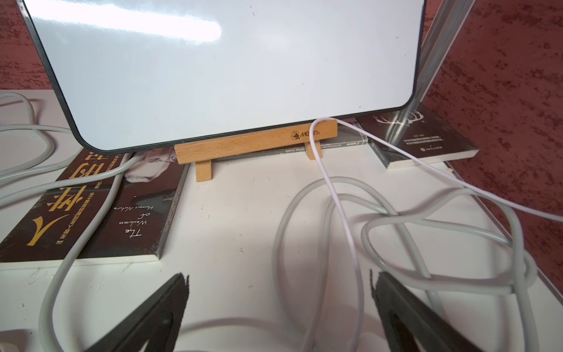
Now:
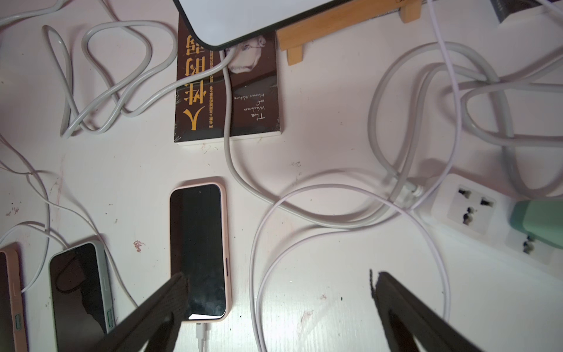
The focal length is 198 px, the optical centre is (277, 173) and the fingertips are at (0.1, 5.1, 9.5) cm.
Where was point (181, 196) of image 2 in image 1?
out of view
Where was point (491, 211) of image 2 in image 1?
out of view
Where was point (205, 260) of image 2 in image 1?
out of view
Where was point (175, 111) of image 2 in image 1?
[23, 217]
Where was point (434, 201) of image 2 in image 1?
out of view
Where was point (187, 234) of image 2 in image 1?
out of view
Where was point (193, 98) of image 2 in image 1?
[60, 203]
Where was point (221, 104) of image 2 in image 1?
[91, 214]
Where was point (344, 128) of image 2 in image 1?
[243, 257]
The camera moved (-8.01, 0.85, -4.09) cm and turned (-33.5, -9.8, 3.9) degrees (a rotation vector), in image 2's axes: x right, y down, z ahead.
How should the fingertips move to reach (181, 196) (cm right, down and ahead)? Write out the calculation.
In image 1: out of view, so can't triangulate
Estimated depth ≈ 25.3 cm
Right of the camera = (x − centre x) × depth ÷ focal length = (181 − 277) × 25.3 ÷ 198 = -12.3 cm
Down from the camera = (y − centre y) × depth ÷ focal length = (196 − 173) × 25.3 ÷ 198 = 2.9 cm
From the fingertips = (right, down, depth) − fingertips = (-12.3, 2.9, 25.3) − (0.1, 5.1, 9.5) = (-12.4, -2.2, 15.8) cm
Between the fingers? no
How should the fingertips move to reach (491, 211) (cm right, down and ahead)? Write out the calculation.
In image 1: out of view, so can't triangulate
Estimated depth ≈ 18.0 cm
Right of the camera ≈ 19.6 cm
Down from the camera ≈ 3.3 cm
From the fingertips = (right, down, depth) − fingertips = (19.6, 3.3, 18.0) − (0.1, 5.1, 9.5) = (19.5, -1.8, 8.5) cm
Between the fingers? no
